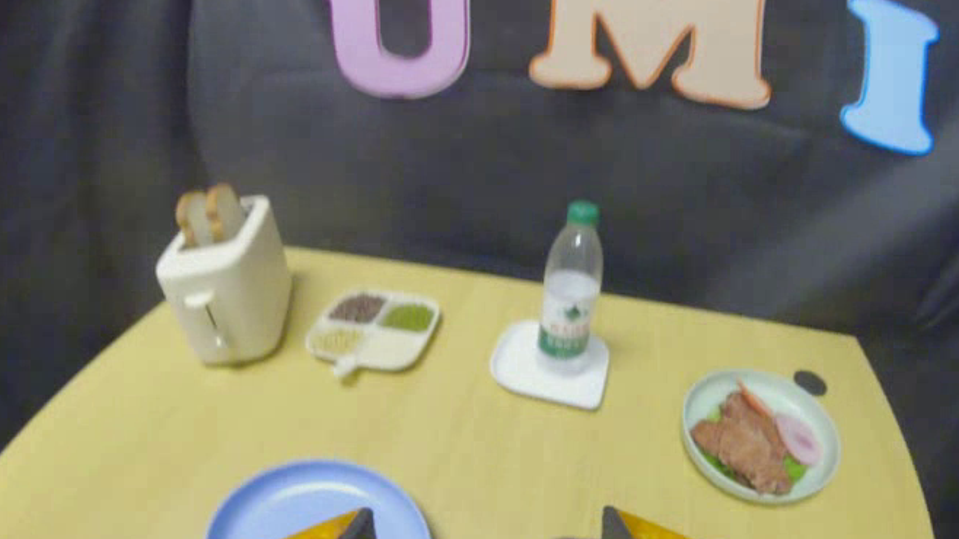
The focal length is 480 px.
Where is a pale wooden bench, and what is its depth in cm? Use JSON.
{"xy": [468, 459], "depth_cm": 45.9}
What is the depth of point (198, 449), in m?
0.44
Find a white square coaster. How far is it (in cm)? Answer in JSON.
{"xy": [553, 367], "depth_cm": 55.2}
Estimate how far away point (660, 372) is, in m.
0.57
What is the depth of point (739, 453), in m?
0.42
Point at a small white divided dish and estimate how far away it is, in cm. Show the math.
Location: (373, 329)
Opposite edges: (307, 339), (437, 324)
Apparent span = sqrt((437 - 307)^2 + (339 - 324)^2) = 131 px
True span: about 17.2 cm
Distance = focal length * true span / apparent span = 480 * 17.2 / 131 = 63.0 cm
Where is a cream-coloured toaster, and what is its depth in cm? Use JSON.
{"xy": [228, 292], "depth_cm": 48.0}
